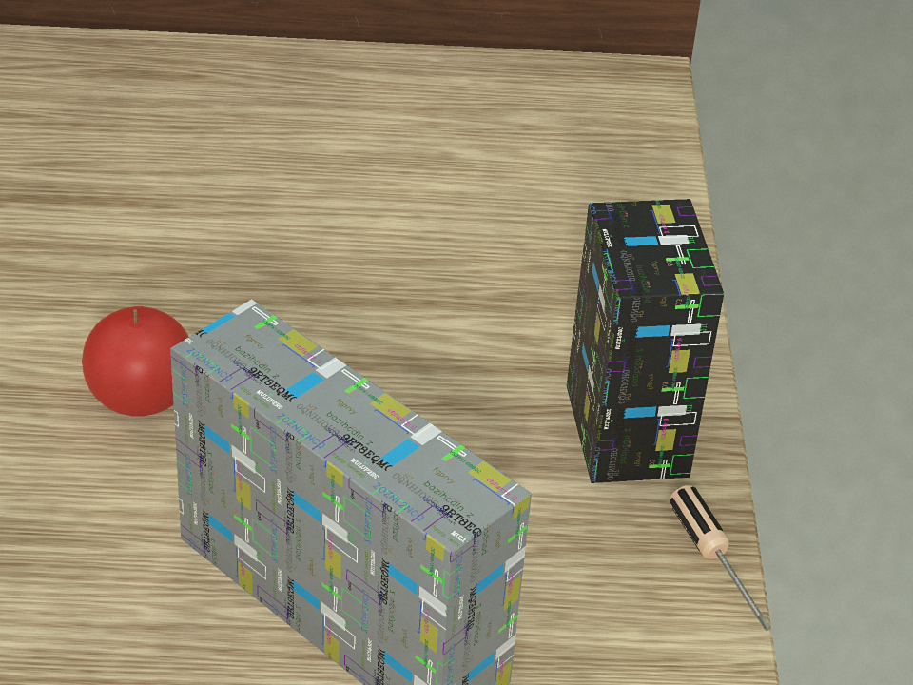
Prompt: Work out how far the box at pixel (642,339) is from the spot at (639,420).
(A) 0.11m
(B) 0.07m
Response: (B)

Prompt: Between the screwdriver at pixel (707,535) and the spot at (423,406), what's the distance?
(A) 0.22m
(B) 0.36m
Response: (A)

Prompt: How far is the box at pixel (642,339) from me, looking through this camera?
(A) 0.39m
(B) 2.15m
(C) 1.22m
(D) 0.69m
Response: (C)

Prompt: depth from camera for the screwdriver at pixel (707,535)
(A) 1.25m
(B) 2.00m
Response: (A)

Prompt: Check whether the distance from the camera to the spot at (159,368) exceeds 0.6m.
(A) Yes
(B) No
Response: (A)

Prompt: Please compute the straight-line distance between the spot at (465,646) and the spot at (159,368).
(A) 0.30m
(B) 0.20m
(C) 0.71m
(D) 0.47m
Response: (A)

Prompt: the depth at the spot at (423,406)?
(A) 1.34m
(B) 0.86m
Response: (A)

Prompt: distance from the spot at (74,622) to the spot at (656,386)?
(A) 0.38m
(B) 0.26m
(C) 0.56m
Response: (A)

